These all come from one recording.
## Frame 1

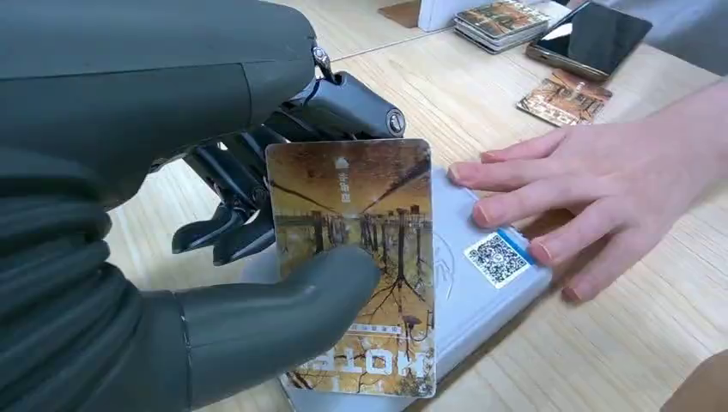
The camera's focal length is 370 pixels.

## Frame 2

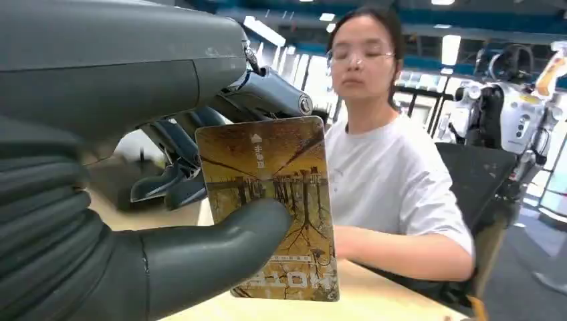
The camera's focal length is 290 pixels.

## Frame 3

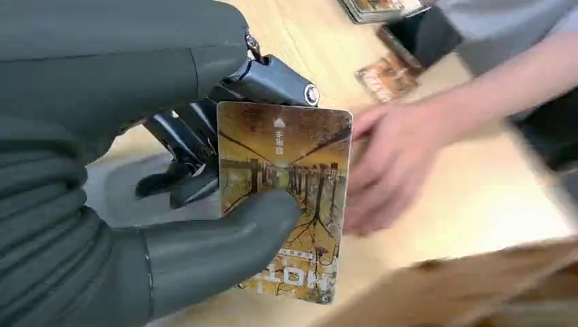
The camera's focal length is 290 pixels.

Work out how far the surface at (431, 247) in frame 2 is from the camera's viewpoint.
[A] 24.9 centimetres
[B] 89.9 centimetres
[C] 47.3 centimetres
C
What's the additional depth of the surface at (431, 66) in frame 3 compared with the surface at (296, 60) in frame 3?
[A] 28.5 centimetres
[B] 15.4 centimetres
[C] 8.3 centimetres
C
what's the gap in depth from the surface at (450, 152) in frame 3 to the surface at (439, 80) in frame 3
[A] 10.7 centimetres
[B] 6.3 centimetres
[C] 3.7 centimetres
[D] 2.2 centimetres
B
